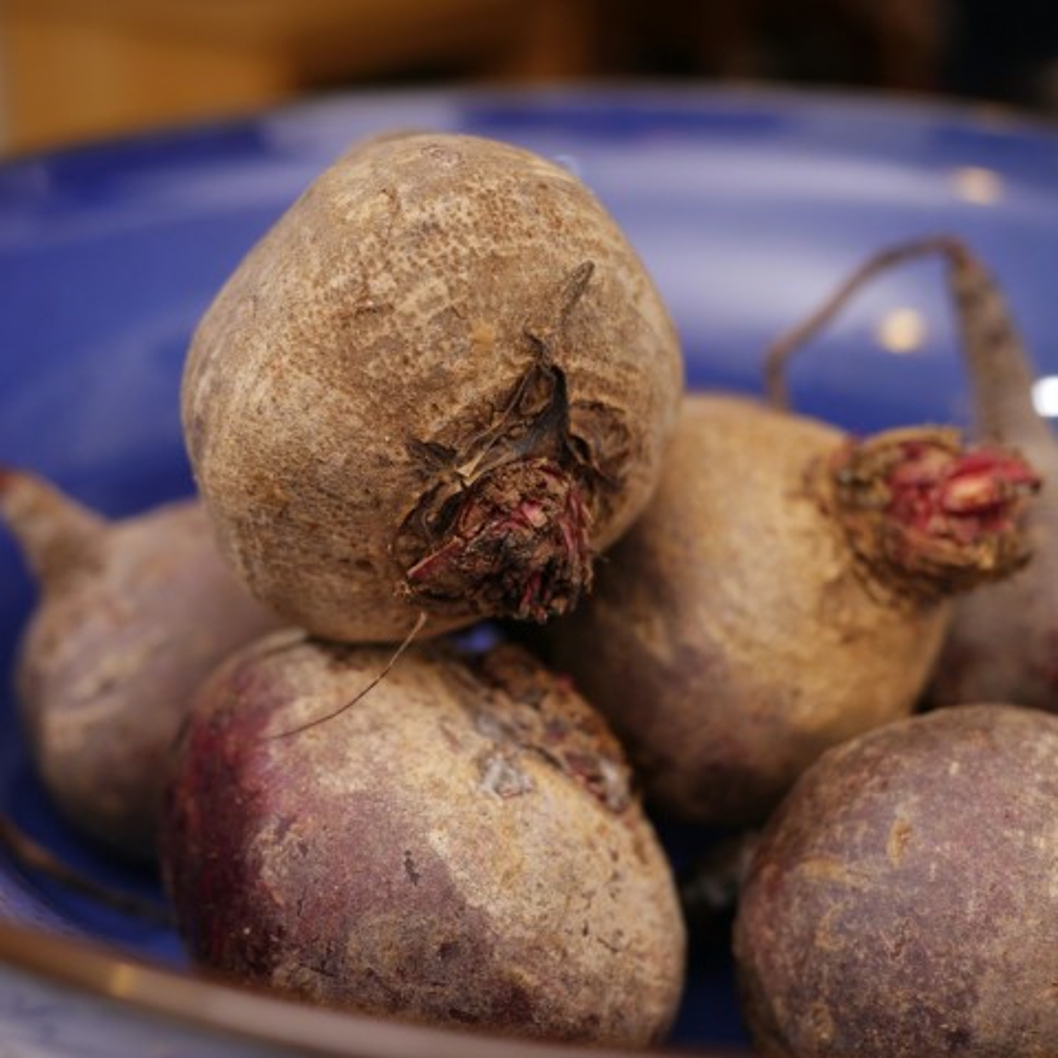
- How long do you think the beet located at x=419, y=845 is (cm)?
- I make the beet located at x=419, y=845 about 7.9 cm.
- How much jaw opening does the dried beet stem located at x=931, y=510 require (cm)?
- Just about 2.7 cm.
- What is the depth value of the dried beet stem located at x=931, y=510 (cm)?
- Roughly 39.6 cm from the viewpoint.
